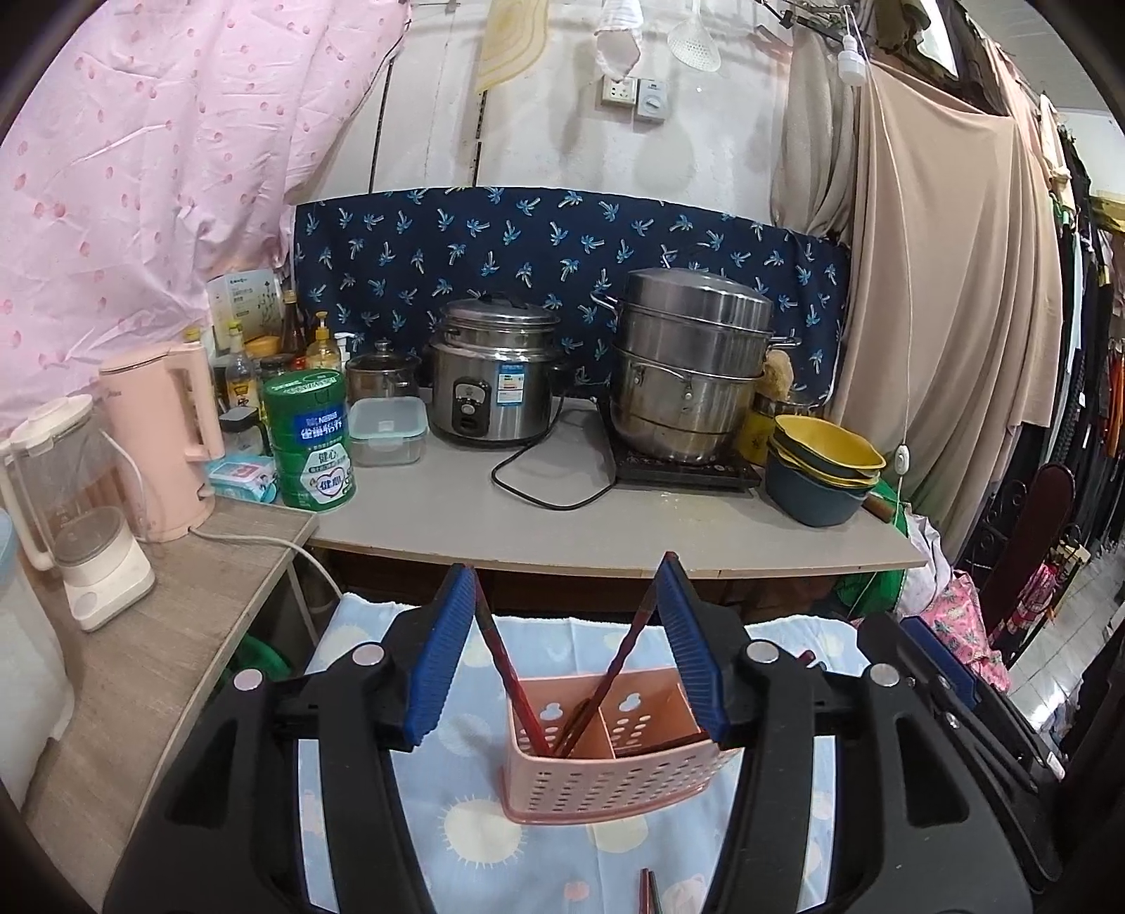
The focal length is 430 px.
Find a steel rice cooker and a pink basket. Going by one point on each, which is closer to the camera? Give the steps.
Steel rice cooker: at (498, 360), depth ~ 73.8 cm
Pink basket: at (591, 785), depth ~ 22.0 cm
Comparison: 22.0 < 73.8
Closer: pink basket
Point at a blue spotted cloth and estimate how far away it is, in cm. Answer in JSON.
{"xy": [380, 261], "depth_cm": 92.2}
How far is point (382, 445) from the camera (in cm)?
68.4
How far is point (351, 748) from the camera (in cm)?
5.1
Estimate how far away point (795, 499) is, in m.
0.696
